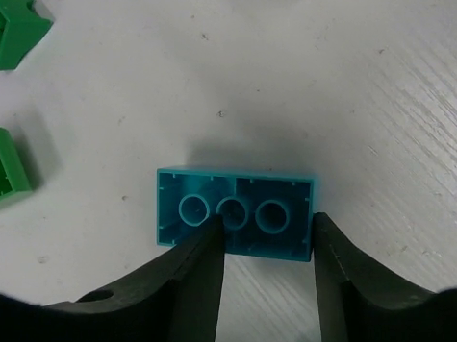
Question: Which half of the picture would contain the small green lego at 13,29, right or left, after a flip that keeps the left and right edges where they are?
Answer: Left.

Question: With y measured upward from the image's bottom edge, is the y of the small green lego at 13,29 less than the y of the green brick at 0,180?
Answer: No.

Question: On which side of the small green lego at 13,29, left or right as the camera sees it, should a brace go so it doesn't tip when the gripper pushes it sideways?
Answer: Left.

